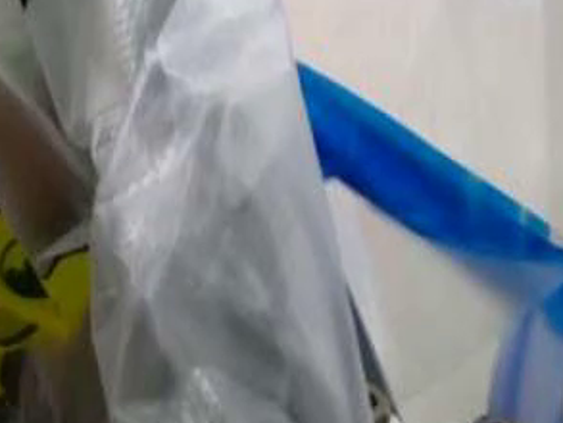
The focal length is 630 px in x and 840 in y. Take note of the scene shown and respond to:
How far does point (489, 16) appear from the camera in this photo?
441 mm

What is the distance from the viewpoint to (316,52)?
1.610 feet

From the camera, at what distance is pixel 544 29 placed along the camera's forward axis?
43.1 cm

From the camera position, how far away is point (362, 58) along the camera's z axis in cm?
47.9

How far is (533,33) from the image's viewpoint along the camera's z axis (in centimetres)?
43.5
